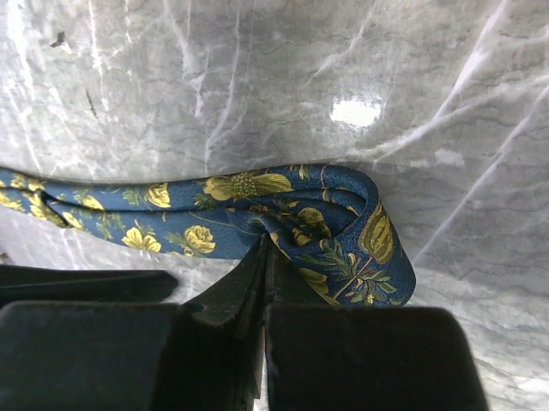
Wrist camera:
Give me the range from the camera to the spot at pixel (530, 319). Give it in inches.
Somewhere near 4.8 in.
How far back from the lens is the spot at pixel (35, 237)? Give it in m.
Close to 0.447 m.
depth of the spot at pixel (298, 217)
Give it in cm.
That's 14.4 cm.
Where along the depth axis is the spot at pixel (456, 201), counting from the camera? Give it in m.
Its depth is about 0.113 m.
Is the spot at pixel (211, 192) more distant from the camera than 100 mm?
Yes.
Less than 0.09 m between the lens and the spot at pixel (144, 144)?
No.
